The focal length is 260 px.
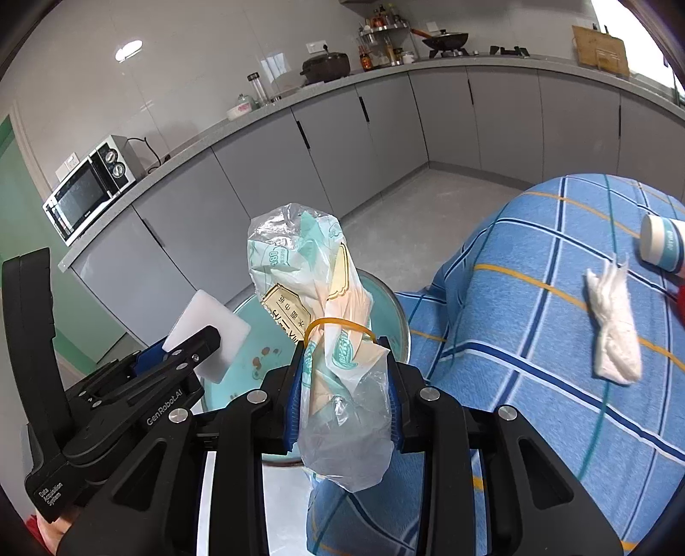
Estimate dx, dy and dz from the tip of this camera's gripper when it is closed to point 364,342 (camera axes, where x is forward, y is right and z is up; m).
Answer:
(-0.024, 0.009, 0.011)

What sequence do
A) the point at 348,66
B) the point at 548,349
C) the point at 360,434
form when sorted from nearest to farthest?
the point at 360,434 < the point at 548,349 < the point at 348,66

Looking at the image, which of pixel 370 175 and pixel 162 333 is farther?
pixel 370 175

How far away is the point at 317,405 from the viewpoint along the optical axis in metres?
0.089

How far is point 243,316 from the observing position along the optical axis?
0.304 metres

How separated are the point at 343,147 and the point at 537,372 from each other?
1312 mm

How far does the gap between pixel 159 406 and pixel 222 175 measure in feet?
3.456

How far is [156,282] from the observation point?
0.937 metres

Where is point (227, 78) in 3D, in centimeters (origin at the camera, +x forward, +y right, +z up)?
(113.3, -66.7, 121.7)

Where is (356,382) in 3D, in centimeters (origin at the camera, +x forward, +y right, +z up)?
(9.0, 0.6, -3.6)

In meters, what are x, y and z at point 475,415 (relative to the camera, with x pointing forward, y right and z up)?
(0.069, 0.044, -0.044)

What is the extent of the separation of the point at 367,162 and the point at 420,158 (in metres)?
0.467

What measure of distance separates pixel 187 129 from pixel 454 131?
61.92 inches

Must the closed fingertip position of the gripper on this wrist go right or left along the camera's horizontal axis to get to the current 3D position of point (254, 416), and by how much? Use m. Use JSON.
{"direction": "left", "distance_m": 0.026}

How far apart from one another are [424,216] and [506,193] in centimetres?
53.9

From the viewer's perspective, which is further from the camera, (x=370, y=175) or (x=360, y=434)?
(x=370, y=175)

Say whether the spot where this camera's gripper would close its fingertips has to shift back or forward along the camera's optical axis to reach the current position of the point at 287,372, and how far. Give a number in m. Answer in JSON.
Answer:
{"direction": "back", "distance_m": 0.037}

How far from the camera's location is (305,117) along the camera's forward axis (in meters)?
1.025

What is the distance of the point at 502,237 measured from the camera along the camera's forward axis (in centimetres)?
22.4

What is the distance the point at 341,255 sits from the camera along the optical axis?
12.9 cm

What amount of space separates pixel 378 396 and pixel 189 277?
45.46 inches

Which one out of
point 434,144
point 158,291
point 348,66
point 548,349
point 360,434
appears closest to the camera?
point 360,434

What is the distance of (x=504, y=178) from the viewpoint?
1.248 metres

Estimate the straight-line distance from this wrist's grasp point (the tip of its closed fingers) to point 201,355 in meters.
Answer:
0.095

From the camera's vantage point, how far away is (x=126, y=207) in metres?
0.736

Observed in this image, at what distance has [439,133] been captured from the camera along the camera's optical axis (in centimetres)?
138.7
